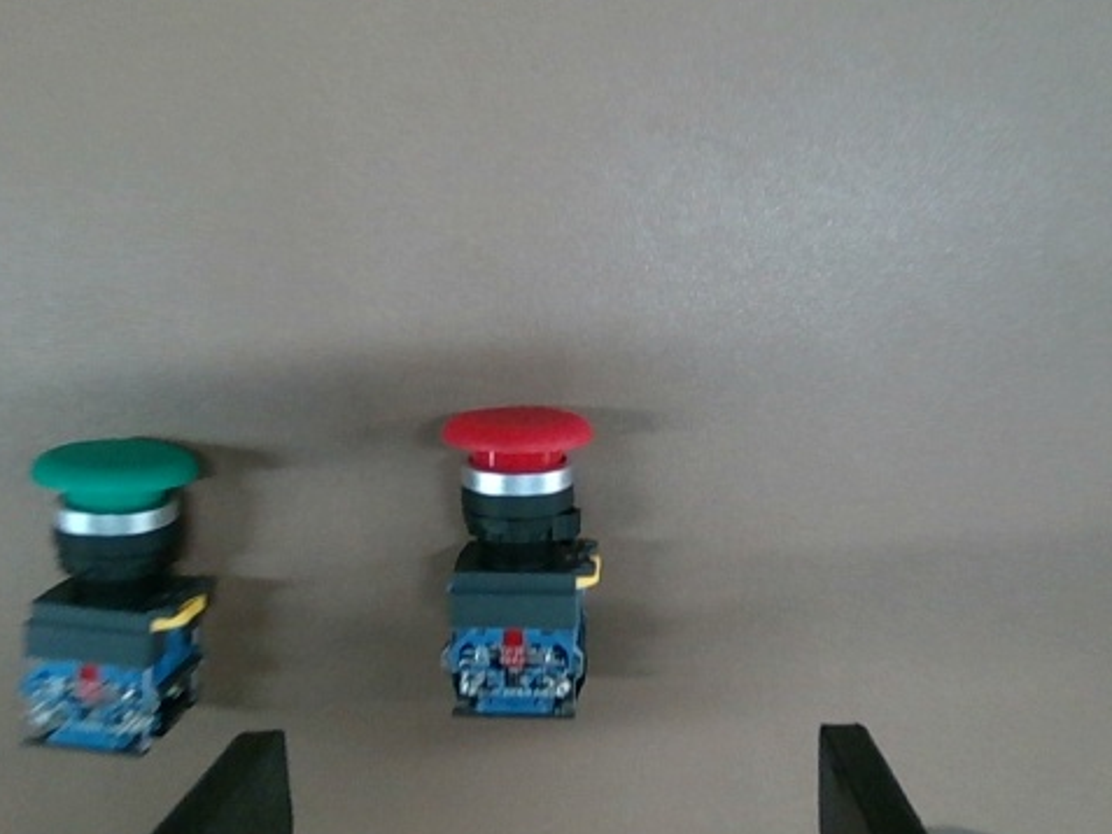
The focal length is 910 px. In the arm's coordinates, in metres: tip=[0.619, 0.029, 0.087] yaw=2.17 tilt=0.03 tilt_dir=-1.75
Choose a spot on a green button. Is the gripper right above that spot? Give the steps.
Green button: at (106, 599)
Spot straight below the gripper: (575, 623)
Error right in the picture ≈ -0.123 m
Error up in the picture ≈ 0.006 m
Picture right, in the arm's axes = (cos(yaw), sin(yaw)) = (cos(2.17), sin(2.17)) = (-0.564, 0.826)
Picture up, in the arm's axes = (-sin(yaw), cos(yaw)) = (-0.826, -0.564)
Move = error right × picture right + error up × picture up = -0.123 × (-0.564, 0.826) + 0.006 × (-0.826, -0.564) = (0.064, -0.105) m
New position = tip + move = (0.619, 0.029) + (0.064, -0.105) = (0.683, -0.076) m
Length of the move = √(0.064² + (-0.105)²) = 0.123 m
Lined up (within 0.02 m)? 0.123 ≥ 0.02, so no
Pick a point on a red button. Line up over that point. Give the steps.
Red button: at (518, 564)
Spot straight below the gripper: (575, 623)
Error right in the picture ≈ -0.015 m
Error up in the picture ≈ 0.015 m
Picture right, in the arm's axes = (cos(yaw), sin(yaw)) = (cos(2.17), sin(2.17)) = (-0.564, 0.826)
Picture up, in the arm's axes = (-sin(yaw), cos(yaw)) = (-0.826, -0.564)
Move = error right × picture right + error up × picture up = -0.015 × (-0.564, 0.826) + 0.015 × (-0.826, -0.564) = (-0.004, -0.021) m
New position = tip + move = (0.619, 0.029) + (-0.004, -0.021) = (0.615, 0.008) m
Length of the move = √((-0.004)² + (-0.021)²) = 0.021 m
Lined up before moving (within 0.02 m)? 0.021 ≥ 0.02, so no
